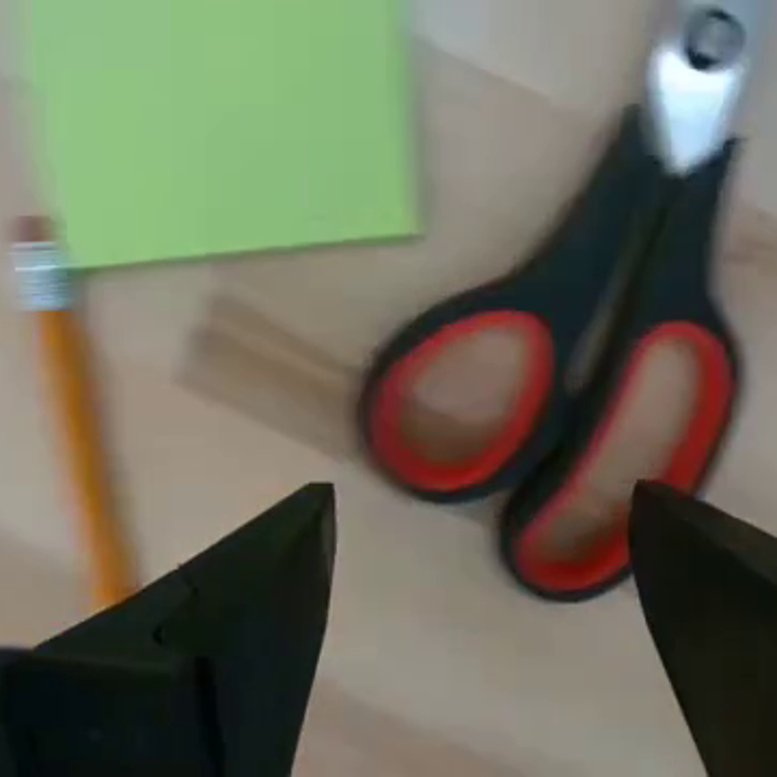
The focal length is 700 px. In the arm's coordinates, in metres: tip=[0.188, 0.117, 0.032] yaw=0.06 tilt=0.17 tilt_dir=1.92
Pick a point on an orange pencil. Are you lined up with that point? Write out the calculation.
Orange pencil: pixel (76, 432)
Spot straight below the gripper: (478, 431)
Error right in the image ≈ -0.090 m
Error up in the image ≈ -0.001 m
Image right, in the arm's axes = (cos(yaw), sin(yaw)) = (cos(0.06), sin(0.06)) = (0.998, 0.060)
Image up, in the arm's axes = (-sin(yaw), cos(yaw)) = (-0.060, 0.998)
Move = error right × image right + error up × image up = -0.090 × (0.998, 0.060) + (-0.001) × (-0.060, 0.998) = (-0.090, -0.006) m
New position = tip + move = (0.188, 0.117) + (-0.090, -0.006) = (0.098, 0.111) m
Distance to move = √((-0.090)² + (-0.006)²) = 0.090 m
Lined up (within 0.02 m)? 0.090 ≥ 0.02, so no
